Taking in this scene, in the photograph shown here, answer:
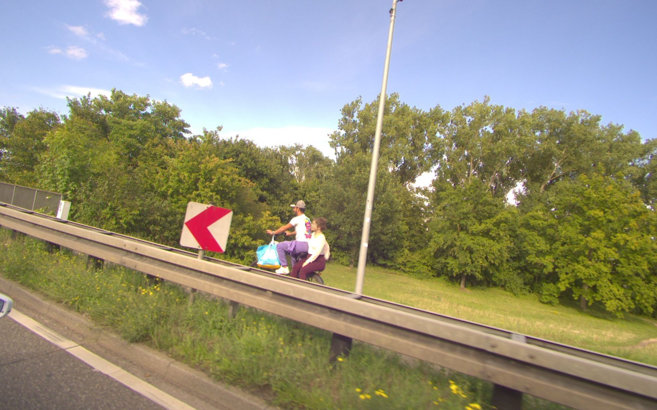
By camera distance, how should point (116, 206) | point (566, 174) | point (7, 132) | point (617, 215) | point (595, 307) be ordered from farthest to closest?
1. point (566, 174)
2. point (595, 307)
3. point (617, 215)
4. point (7, 132)
5. point (116, 206)

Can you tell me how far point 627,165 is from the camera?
2046 inches

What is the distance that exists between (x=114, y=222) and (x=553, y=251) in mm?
40519

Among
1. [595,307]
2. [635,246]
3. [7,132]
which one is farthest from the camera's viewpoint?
[595,307]

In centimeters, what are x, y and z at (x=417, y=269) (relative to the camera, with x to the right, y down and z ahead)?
(1041, 634, 4003)

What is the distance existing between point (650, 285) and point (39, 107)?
49.7m

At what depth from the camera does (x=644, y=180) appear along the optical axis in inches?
2332

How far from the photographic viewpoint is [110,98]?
26212 mm

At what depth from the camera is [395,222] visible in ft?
119

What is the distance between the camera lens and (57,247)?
18.1ft

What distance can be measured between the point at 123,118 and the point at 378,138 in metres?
26.5

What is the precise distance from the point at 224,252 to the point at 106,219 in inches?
393

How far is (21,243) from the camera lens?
16.7 ft

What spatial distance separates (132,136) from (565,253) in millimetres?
40776

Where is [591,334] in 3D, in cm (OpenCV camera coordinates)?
(1503, 666, 1939)

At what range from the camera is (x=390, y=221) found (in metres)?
36.6

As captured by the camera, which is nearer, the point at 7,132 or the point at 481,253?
the point at 7,132

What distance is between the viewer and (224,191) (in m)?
16.6

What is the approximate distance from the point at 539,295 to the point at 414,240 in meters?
15.5

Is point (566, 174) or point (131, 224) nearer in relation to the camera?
point (131, 224)

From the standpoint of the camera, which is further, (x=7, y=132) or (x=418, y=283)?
(x=418, y=283)

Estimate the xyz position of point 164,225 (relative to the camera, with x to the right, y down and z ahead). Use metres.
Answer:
(-6.75, 0.44, 13.74)

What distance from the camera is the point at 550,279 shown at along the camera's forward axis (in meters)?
42.1
